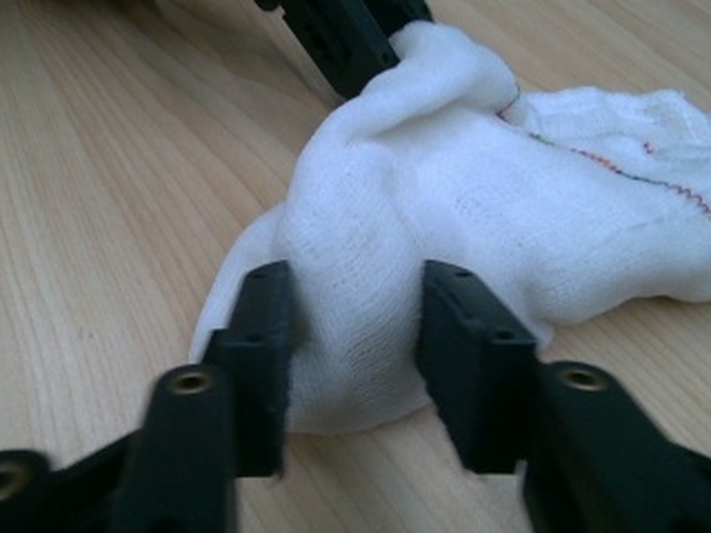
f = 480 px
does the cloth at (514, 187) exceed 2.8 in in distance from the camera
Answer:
yep
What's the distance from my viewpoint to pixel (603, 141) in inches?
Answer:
6.9 in
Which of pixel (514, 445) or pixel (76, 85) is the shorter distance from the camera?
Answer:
pixel (514, 445)
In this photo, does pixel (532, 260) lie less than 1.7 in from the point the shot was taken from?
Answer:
nope
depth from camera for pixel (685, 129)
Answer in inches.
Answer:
7.4 in
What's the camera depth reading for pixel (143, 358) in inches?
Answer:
5.0 in
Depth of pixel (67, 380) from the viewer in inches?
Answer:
4.8 in
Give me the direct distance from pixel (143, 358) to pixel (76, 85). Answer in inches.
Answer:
4.7 in
